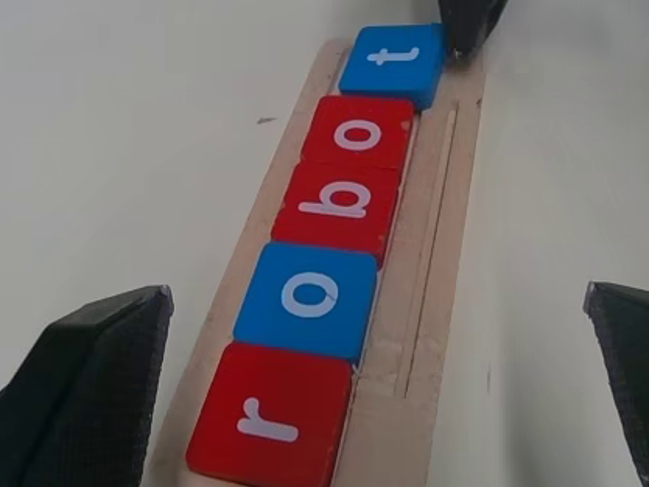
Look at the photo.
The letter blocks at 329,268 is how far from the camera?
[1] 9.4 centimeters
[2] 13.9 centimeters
2
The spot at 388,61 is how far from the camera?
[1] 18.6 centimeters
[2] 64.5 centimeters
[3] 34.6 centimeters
1
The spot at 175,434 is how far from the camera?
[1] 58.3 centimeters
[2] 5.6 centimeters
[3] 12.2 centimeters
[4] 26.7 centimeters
3
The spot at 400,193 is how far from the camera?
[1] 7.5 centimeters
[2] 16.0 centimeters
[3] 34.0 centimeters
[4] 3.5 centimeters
2
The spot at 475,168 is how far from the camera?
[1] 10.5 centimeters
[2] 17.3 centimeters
2
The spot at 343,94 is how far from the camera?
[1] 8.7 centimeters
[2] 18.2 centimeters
2
